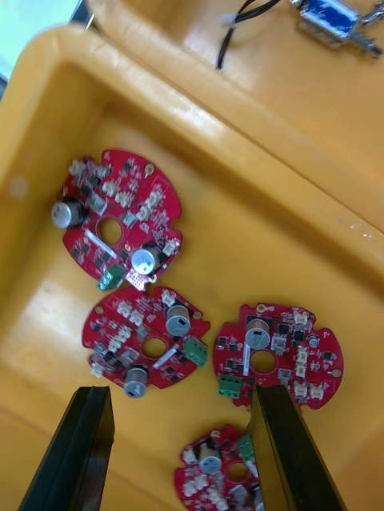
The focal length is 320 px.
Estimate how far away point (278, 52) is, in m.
0.19
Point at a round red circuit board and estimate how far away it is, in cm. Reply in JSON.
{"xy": [144, 206], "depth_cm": 19.8}
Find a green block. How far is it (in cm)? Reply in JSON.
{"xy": [232, 387], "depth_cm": 22.8}
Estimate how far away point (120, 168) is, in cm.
20.0
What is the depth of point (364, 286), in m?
0.21
